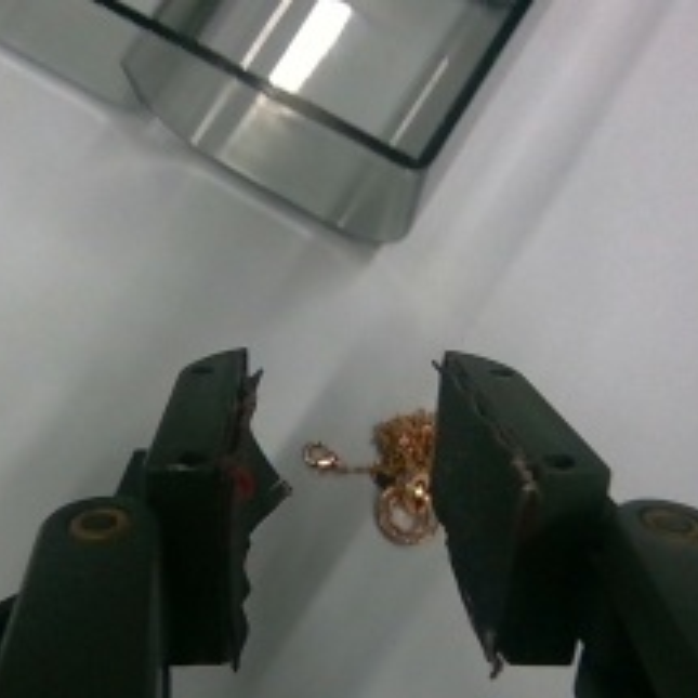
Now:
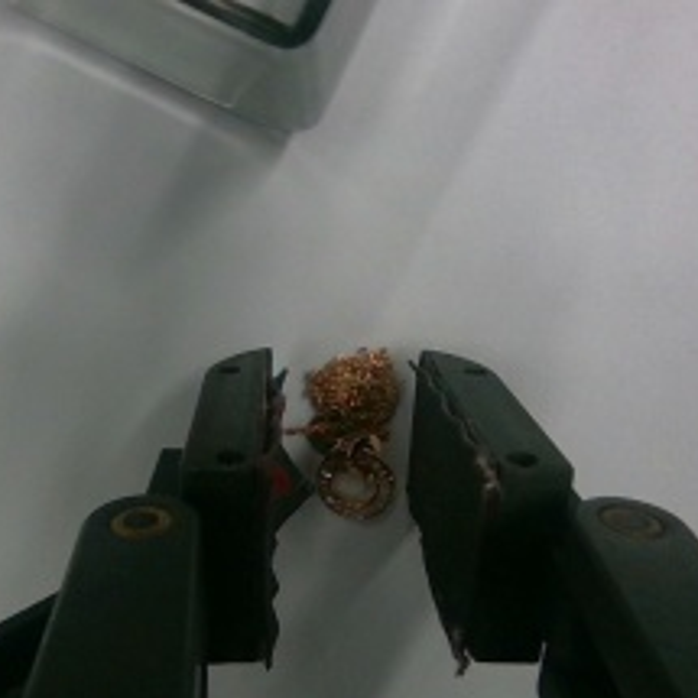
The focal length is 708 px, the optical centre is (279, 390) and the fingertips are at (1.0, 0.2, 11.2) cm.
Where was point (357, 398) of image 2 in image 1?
[416, 444]
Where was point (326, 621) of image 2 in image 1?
[377, 646]
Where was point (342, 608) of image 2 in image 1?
[391, 628]
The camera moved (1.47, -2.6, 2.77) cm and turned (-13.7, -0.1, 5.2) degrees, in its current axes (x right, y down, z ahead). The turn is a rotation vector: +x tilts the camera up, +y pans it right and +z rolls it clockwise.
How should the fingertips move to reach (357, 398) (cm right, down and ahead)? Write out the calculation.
Same point in image 1: (416, 444)
Lens distortion: small
With the camera's turn undone = (416, 444) rotated by (13.7, 0.1, -5.2) degrees = (416, 261)
Shift in y = 261 - 398 = -137 px
Pixels from centre = 261 - 390 = -129 px
Depth = (focal length × move down - pixels from centre × move ahead) / shift = (708 × (-2.6) - (-129) × 2.77) / (-137) = (-1840.8 - (-357.33)) / (-137) = -1483.47 / (-137) = 10.8 cm
Right of the camera = (x - centre x) × depth / focal length = (357 - 279) × 10.8 / 708 = 1.2 cm
Down from the camera = (y - centre y) × depth / focal length = (398 - 390) × 10.8 / 708 = 0.1 cm
Offset = (right, down, depth) - fingertips = (1.2, 0.1, 10.8) - (1.0, 0.2, 11.2) = (0.2, -0.1, -0.4) cm
Between the fingers? yes
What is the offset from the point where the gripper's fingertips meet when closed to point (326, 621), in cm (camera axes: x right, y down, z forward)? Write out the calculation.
Same point in image 1: (377, 646)
Lens distortion: small
With the camera's turn undone = (377, 646) rotated by (13.7, 0.1, -5.2) degrees = (387, 458)
Shift in y = 458 - 621 = -163 px
Pixels from centre = 458 - 390 = 68 px
Depth = (focal length × move down - pixels from centre × move ahead) / shift = (708 × (-2.6) - 68 × 2.77) / (-163) = (-1840.8 - 188.36) / (-163) = -2029.16 / (-163) = 12.4 cm
Right of the camera = (x - centre x) × depth / focal length = (326 - 279) × 12.4 / 708 = 0.8 cm
Down from the camera = (y - centre y) × depth / focal length = (621 - 390) × 12.4 / 708 = 4.0 cm
Offset = (right, down, depth) - fingertips = (0.8, 4.0, 12.4) - (1.0, 0.2, 11.2) = (-0.2, 3.8, 1.2) cm
Between the fingers? no
